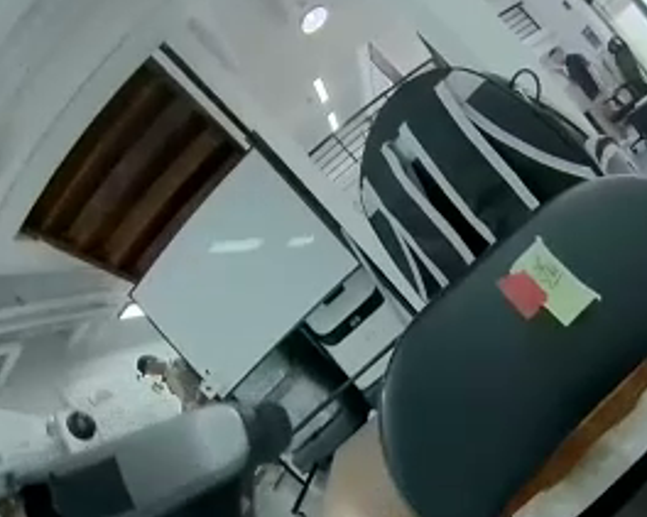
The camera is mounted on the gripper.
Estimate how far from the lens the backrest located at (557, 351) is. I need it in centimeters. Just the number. 28
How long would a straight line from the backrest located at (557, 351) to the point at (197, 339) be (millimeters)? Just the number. 2219
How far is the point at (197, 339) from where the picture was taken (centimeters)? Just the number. 223
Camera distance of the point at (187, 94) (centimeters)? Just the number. 238
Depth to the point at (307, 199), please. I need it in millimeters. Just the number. 2137
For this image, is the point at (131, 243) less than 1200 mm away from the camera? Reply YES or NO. NO.
